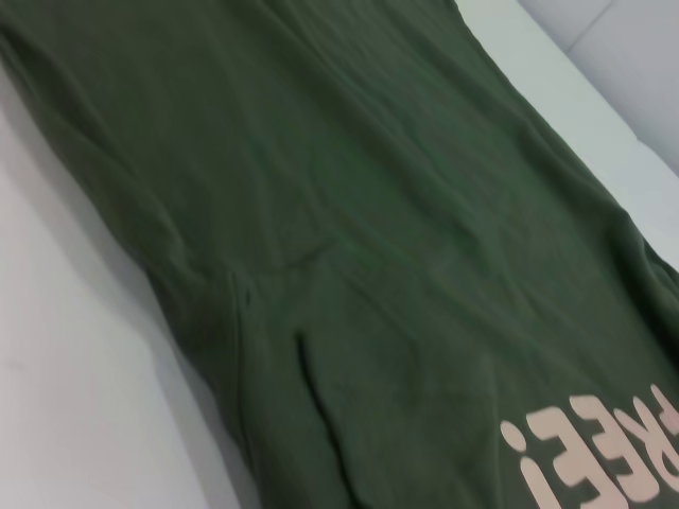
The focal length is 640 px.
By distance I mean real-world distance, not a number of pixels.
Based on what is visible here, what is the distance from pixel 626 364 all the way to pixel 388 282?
0.584 ft

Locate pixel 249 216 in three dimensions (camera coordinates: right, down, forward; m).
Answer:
(-0.034, -0.018, 0.264)

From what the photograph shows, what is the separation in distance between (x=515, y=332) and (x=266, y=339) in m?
0.16

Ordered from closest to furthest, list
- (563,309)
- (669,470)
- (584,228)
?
(669,470) → (563,309) → (584,228)

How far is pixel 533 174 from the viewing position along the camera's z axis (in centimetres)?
49.6

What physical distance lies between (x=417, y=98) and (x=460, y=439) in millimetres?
288

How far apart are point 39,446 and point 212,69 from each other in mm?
217

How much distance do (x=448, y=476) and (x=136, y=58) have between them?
0.725ft

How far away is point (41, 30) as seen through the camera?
10.58 inches

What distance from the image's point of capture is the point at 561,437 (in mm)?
288

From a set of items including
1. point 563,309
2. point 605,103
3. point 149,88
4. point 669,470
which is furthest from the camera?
point 605,103

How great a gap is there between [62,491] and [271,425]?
0.187ft

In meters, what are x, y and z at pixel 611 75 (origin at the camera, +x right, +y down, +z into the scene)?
(0.391, -0.258, 0.915)

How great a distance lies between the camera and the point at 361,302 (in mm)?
266

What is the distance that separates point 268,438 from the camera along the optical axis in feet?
0.61

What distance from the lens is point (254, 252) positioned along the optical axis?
0.25 m

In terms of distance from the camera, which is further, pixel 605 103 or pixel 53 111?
pixel 605 103

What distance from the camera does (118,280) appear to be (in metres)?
0.21

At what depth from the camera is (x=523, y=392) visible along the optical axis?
0.29m

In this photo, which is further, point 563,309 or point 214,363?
point 563,309

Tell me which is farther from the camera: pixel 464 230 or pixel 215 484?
pixel 464 230

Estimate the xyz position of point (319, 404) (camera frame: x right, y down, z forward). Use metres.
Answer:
(-0.004, 0.047, 0.210)

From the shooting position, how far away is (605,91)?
920mm
